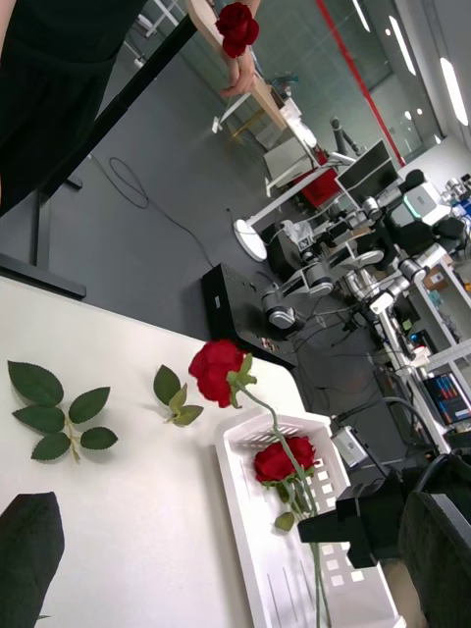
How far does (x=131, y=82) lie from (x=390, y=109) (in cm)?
547.3

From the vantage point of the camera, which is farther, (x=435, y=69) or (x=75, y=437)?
(x=435, y=69)

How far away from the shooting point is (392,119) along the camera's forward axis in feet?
18.95

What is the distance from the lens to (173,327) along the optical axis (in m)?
2.10

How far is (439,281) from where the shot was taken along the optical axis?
18.331 ft

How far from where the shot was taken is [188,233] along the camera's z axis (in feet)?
9.29

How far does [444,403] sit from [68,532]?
2.98 metres

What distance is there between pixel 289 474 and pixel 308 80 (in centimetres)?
585.7

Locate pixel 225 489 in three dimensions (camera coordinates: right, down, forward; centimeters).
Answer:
(-1.3, 27.7, 60.6)

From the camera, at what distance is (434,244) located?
6.530 feet

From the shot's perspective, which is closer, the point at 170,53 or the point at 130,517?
the point at 130,517

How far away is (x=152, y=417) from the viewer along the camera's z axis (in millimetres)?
590

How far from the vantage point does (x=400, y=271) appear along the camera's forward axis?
2.04 meters

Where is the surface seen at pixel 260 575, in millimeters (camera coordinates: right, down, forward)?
(39, 375, 545)

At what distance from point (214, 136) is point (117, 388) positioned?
15.615ft

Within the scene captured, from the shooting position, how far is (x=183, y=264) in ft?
8.30

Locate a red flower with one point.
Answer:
(236,26)

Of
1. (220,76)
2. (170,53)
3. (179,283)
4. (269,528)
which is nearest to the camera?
(269,528)
